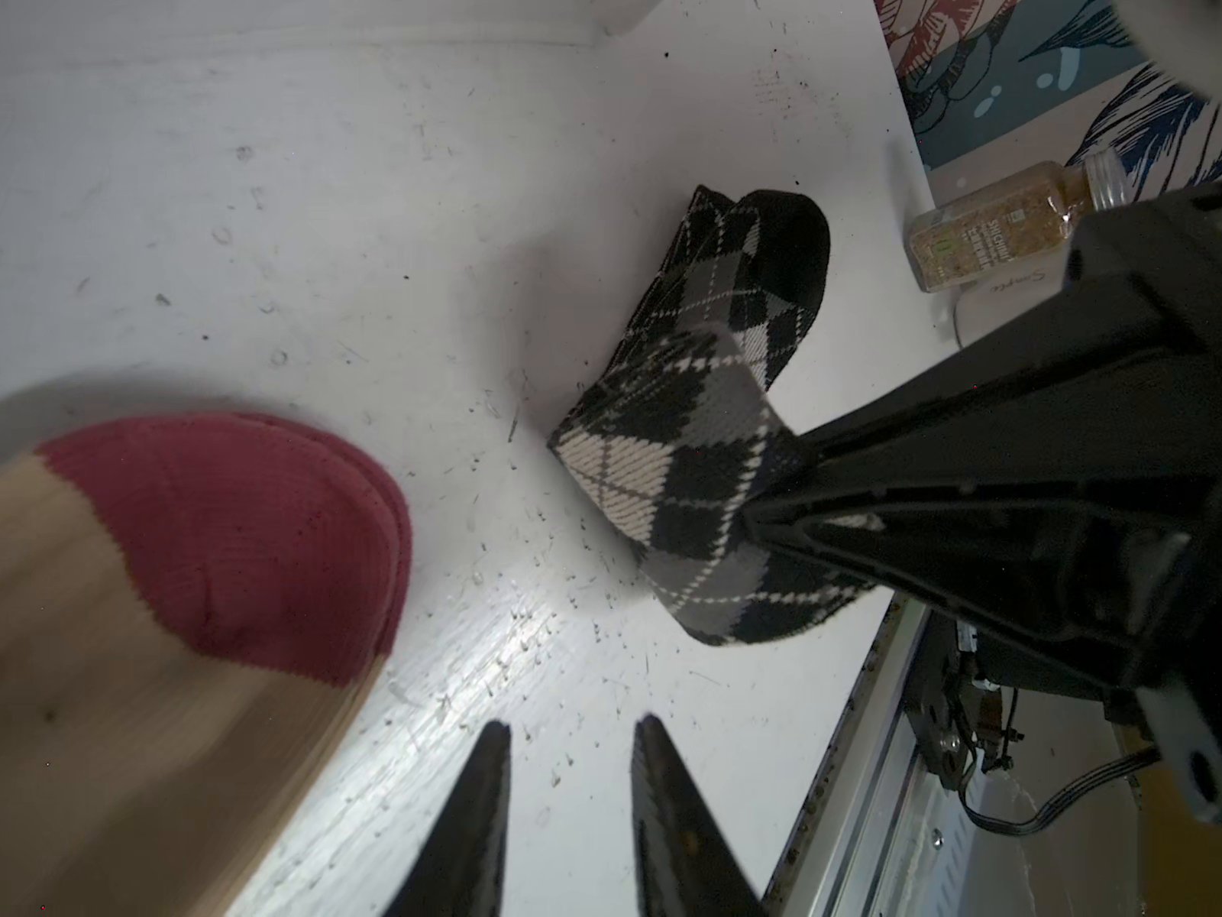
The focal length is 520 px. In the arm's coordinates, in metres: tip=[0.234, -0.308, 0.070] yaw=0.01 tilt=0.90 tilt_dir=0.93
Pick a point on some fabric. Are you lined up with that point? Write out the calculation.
Fabric: pixel (673, 444)
Going straight down, the gripper lands at: (436, 689)
Offset right in the picture: about 0.030 m
Offset up in the picture: about 0.056 m
Picture right, in the arm's axes = (cos(yaw), sin(yaw)) = (cos(0.01), sin(0.01)) = (1.000, 0.010)
Picture up, in the arm's axes = (-sin(yaw), cos(yaw)) = (-0.010, 1.000)
Move = offset right * picture right + offset up * picture up = 0.030 * (1.000, 0.010) + 0.056 * (-0.010, 1.000) = (0.029, 0.056) m
New position = tip + move = (0.234, -0.308) + (0.029, 0.056) = (0.263, -0.252) m
Length of the move = sqrt(0.029^2 + 0.056^2) = 0.063 m
Lined up (within 0.02 m)? 0.063 >= 0.02, so no
